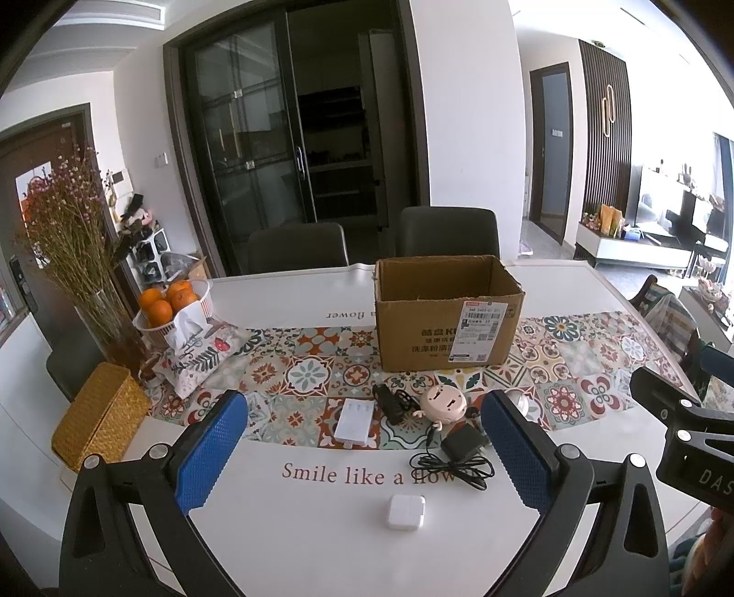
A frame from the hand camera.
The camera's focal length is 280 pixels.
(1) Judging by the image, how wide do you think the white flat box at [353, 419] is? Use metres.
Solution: 0.048 m wide.
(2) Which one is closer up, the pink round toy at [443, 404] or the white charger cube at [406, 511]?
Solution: That would be the white charger cube.
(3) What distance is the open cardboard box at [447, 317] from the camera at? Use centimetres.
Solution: Roughly 41.7 cm.
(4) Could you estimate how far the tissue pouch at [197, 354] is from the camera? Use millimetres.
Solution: I'd say 508 mm.
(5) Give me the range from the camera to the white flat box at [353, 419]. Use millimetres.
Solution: Around 411 mm.
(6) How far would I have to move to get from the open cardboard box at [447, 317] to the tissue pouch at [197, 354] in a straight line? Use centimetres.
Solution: approx 48.7 cm
